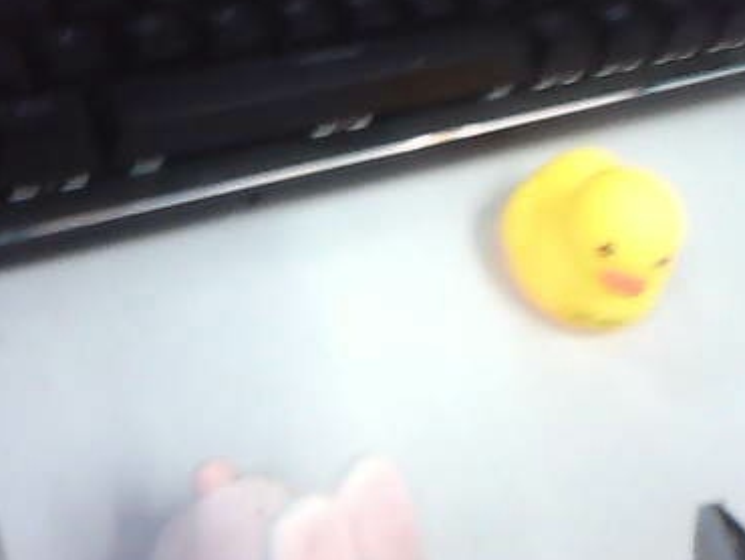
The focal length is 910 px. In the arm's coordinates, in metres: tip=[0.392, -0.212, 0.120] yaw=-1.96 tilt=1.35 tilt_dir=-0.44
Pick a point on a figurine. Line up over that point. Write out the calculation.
Figurine: at (594, 224)
Where the gripper would land: below the picture
Error right in the picture ≈ 0.061 m
Error up in the picture ≈ 0.106 m
Picture right, in the arm's axes = (cos(yaw), sin(yaw)) = (cos(-1.96), sin(-1.96)) = (-0.379, -0.925)
Picture up, in the arm's axes = (-sin(yaw), cos(yaw)) = (0.925, -0.379)
Move = error right × picture right + error up × picture up = 0.061 × (-0.379, -0.925) + 0.106 × (0.925, -0.379) = (0.075, -0.097) m
Target = tip + move = (0.392, -0.212) + (0.075, -0.097) = (0.467, -0.309) m
Length of the move = √(0.075² + (-0.097)²) = 0.123 m
Lined up before the move (within 0.02 m)? 0.123 ≥ 0.02, so no
